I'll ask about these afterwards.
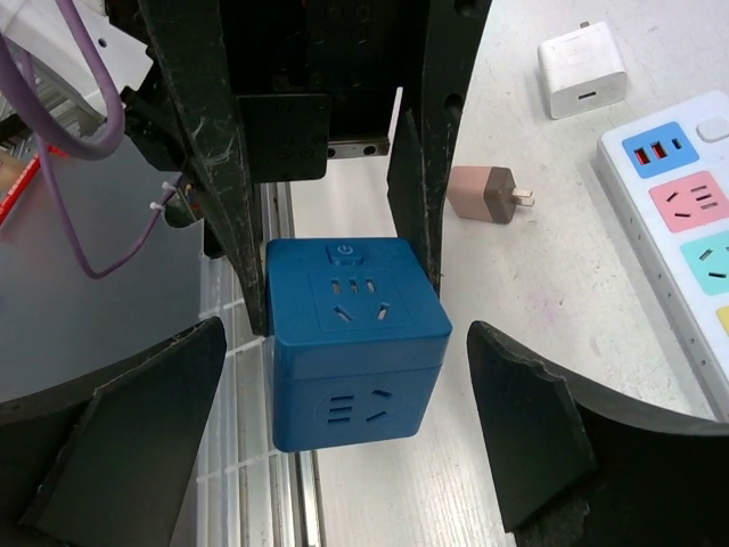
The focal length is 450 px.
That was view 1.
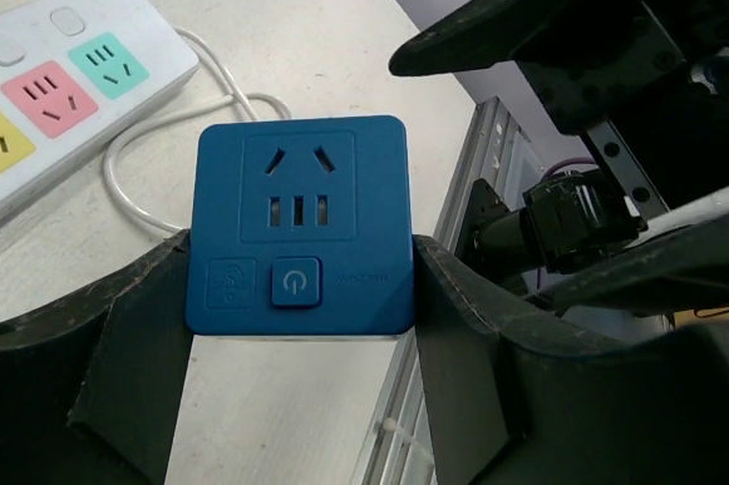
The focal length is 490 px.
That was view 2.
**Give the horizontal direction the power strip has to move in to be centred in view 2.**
right

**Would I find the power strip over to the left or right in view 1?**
right

